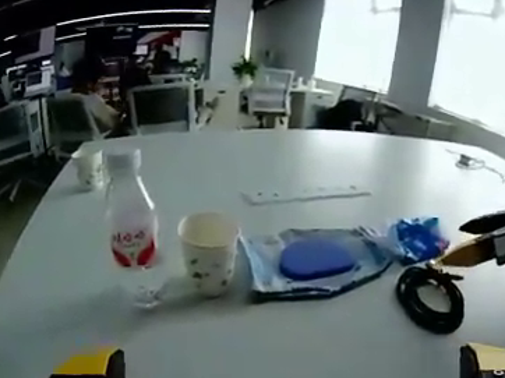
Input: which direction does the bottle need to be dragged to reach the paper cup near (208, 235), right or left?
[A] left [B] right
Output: [B] right
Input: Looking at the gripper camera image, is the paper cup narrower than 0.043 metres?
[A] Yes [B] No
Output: [B] No
